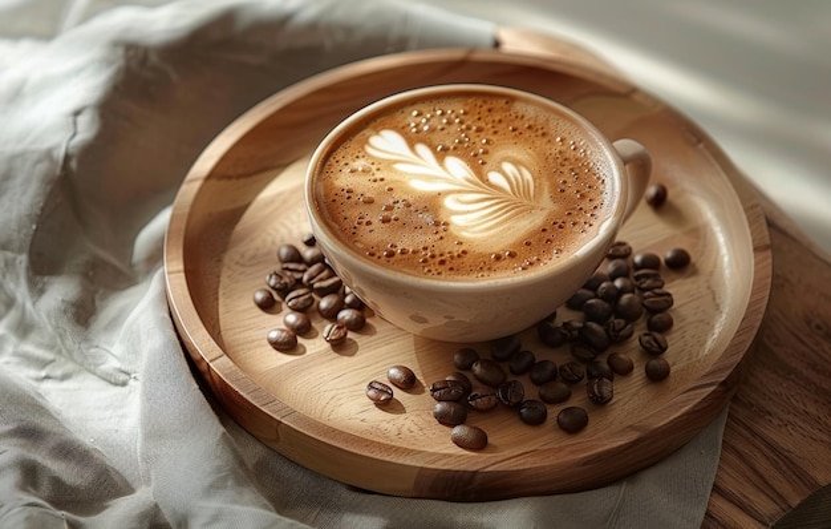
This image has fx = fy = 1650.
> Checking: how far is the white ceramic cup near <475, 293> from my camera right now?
548 millimeters
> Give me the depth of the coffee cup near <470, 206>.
585 millimeters
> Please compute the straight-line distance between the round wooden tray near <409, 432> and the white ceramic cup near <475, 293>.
56 millimeters
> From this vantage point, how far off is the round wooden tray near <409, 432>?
566 millimeters
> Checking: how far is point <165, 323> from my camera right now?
590 millimeters
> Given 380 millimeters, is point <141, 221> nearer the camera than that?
nope
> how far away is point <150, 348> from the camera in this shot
585 millimeters
